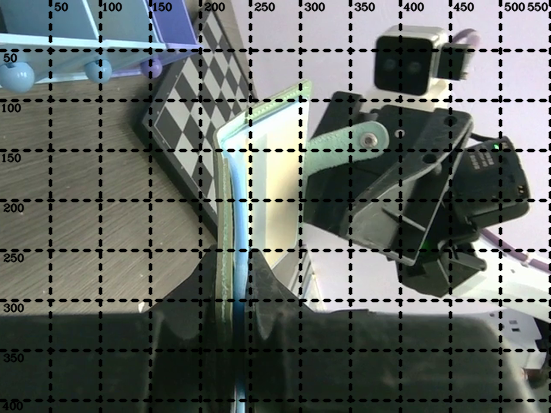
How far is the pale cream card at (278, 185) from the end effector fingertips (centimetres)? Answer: 5.3
